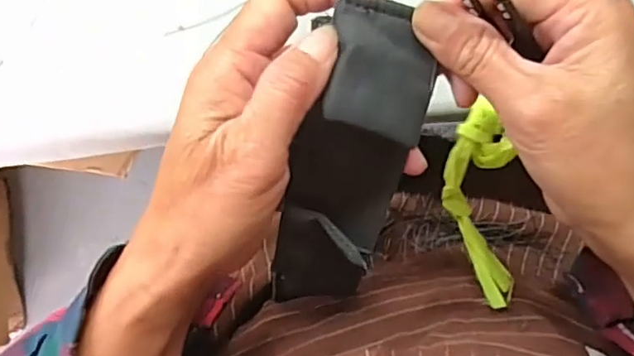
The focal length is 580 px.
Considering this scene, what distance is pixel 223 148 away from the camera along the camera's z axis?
20.4 cm

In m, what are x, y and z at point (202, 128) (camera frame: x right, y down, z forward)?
(-0.040, -0.018, 0.206)

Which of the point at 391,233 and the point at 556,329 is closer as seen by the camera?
the point at 556,329

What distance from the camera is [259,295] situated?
35.1cm

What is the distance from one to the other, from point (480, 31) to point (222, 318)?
22.5 cm

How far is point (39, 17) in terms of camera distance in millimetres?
341

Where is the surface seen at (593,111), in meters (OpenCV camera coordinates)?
(0.093, -0.022, 0.188)

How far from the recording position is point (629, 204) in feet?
0.646

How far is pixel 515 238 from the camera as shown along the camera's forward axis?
406 millimetres

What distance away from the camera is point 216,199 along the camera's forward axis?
205mm

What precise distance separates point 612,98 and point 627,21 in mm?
29

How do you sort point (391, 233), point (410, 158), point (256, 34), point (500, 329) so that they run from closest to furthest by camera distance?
1. point (256, 34)
2. point (410, 158)
3. point (500, 329)
4. point (391, 233)

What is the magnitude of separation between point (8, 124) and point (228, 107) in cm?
21.1

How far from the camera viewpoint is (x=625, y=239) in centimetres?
20.4

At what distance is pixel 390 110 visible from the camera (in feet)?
0.721

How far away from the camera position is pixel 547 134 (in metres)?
0.193

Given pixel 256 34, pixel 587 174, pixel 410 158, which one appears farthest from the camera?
pixel 410 158

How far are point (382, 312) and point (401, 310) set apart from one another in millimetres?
10

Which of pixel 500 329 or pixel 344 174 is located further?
pixel 500 329

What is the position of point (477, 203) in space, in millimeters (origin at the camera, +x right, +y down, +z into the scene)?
(113, 17, 400)

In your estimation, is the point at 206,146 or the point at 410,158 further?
the point at 410,158

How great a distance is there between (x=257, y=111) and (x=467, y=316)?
0.167 meters

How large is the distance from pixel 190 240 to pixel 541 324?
0.183 meters
